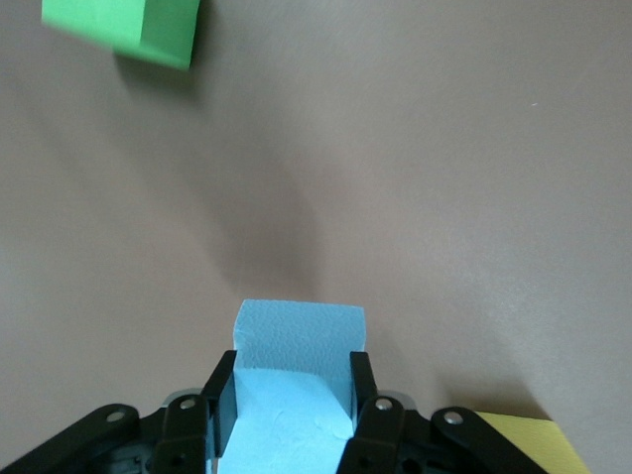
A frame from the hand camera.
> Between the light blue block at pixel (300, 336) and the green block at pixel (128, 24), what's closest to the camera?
The light blue block.
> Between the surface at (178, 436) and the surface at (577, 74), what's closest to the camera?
The surface at (178, 436).
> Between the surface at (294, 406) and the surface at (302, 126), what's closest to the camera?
The surface at (294, 406).
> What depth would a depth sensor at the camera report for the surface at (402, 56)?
247 mm.
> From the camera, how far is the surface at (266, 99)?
265 mm.
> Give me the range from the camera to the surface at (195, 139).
278 mm.
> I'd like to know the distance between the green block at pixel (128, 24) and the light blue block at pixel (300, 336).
193 mm.
